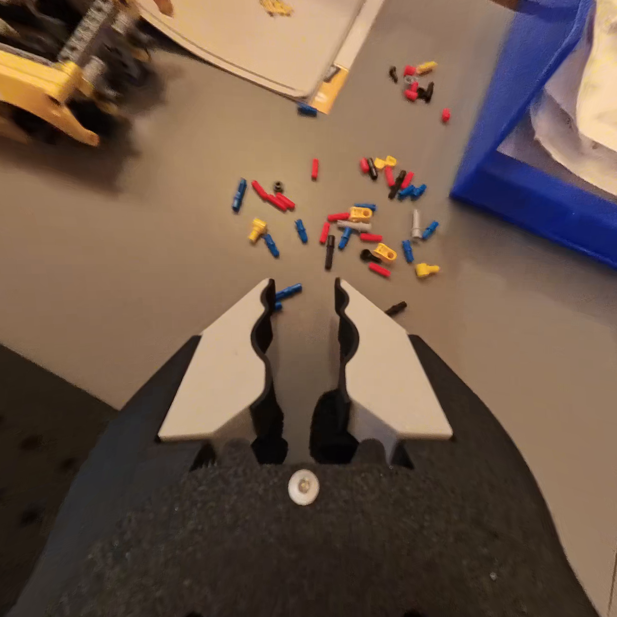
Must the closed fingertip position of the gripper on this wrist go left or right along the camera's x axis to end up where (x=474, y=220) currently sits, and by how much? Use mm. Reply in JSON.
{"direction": "right", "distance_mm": 129}

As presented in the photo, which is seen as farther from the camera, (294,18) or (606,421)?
(294,18)

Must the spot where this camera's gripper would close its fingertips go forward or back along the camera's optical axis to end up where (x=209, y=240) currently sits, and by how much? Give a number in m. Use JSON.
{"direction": "forward", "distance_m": 0.026}

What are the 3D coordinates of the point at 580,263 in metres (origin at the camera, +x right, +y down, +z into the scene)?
(0.211, -0.035, 0.201)

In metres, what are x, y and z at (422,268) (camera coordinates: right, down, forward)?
(0.080, -0.028, 0.181)

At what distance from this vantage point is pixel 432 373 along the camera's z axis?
7.8 centimetres

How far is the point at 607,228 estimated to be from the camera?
0.153 m

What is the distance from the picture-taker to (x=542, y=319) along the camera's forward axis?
0.621 feet

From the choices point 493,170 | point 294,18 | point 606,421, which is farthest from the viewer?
point 294,18

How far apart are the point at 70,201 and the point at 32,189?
26mm

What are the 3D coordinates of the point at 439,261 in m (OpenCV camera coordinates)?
(0.097, -0.035, 0.191)

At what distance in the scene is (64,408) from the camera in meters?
0.139

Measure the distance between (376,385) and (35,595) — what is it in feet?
0.246

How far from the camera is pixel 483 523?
45 millimetres

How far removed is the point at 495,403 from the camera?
6.85 inches

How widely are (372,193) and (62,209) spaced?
8.50 inches

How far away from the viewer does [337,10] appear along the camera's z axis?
0.748 ft

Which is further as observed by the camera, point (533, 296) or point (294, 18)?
point (294, 18)

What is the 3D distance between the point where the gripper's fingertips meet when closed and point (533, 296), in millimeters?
173

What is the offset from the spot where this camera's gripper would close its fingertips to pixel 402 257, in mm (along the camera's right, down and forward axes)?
(70, -22, 37)

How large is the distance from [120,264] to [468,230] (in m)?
0.249

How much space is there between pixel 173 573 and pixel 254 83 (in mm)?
278

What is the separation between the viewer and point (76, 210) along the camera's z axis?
0.174 metres

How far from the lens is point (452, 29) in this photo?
237 millimetres

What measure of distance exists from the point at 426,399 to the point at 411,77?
0.878ft

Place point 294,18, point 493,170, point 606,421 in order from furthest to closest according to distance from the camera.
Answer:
point 294,18 → point 606,421 → point 493,170

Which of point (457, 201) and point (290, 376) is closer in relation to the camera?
point (290, 376)
